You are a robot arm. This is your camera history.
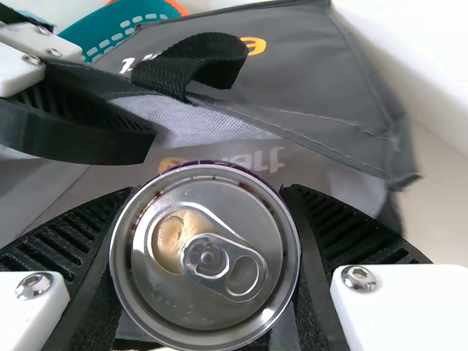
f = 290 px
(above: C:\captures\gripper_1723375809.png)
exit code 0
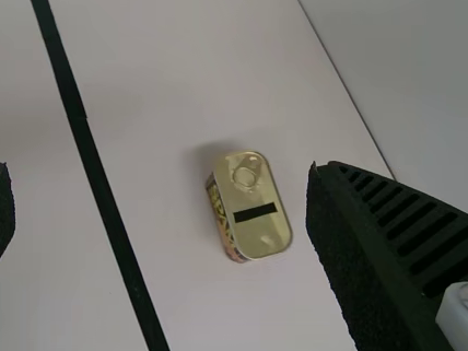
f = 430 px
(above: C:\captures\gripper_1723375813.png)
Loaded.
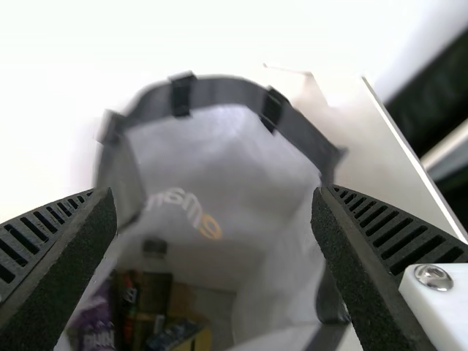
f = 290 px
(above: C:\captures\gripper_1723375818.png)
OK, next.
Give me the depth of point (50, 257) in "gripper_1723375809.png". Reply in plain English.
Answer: 7.6 centimeters.
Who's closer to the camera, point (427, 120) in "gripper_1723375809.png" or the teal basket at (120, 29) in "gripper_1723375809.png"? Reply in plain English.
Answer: Point (427, 120) in "gripper_1723375809.png" is in front.
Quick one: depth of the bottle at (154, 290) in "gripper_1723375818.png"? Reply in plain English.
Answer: The camera is 48.7 centimeters from the bottle at (154, 290) in "gripper_1723375818.png".
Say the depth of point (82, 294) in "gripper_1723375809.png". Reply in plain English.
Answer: I'd estimate 6.9 centimeters.
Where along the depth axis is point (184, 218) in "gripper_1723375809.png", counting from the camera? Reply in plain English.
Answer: Around 8.7 centimeters.
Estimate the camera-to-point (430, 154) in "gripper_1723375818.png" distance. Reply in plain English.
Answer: Around 71.0 centimeters.
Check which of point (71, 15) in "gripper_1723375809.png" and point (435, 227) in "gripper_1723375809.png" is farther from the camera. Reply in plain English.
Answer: Point (71, 15) in "gripper_1723375809.png" is further.
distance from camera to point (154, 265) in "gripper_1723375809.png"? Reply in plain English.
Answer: Close to 8.4 centimeters.
